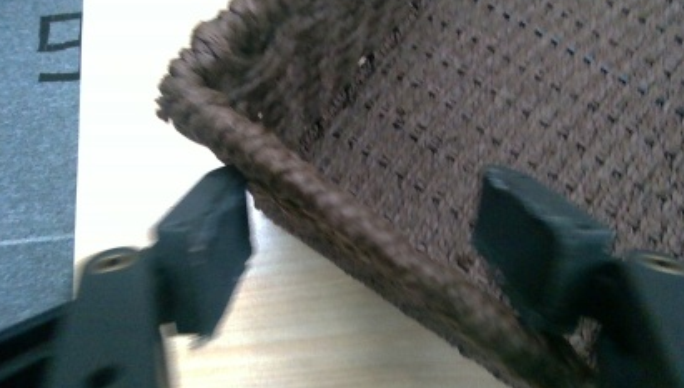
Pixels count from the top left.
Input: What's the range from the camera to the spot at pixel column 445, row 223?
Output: 19.2 centimetres
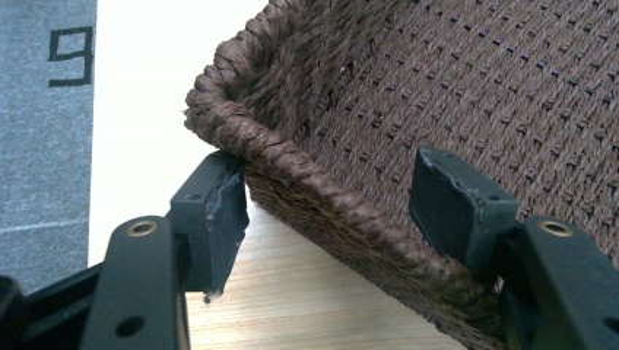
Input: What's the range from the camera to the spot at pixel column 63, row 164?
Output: 77.3 centimetres
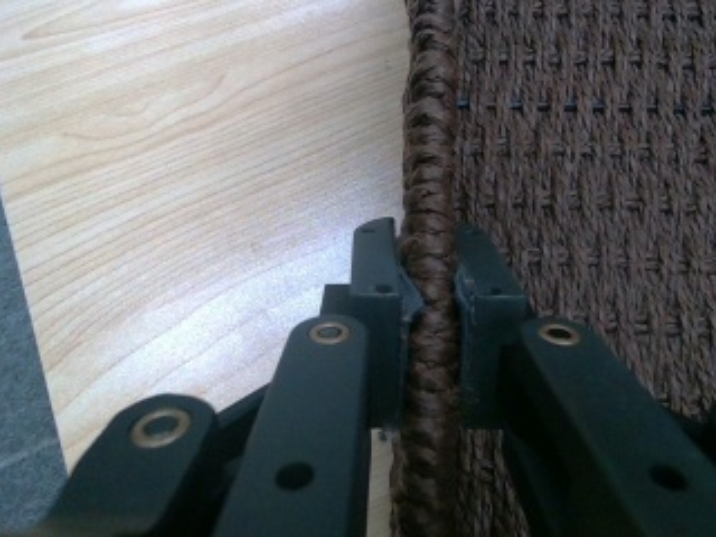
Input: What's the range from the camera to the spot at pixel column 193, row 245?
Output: 20.7 centimetres
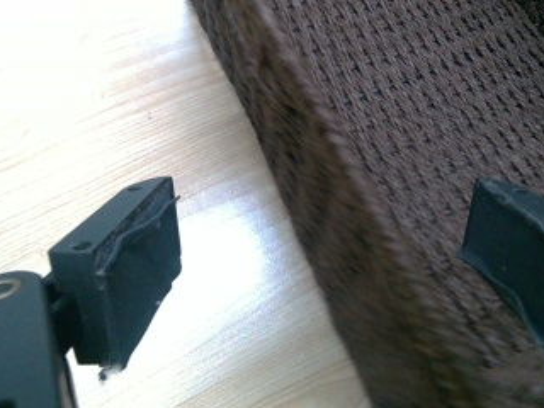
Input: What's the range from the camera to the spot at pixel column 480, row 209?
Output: 8.9 centimetres
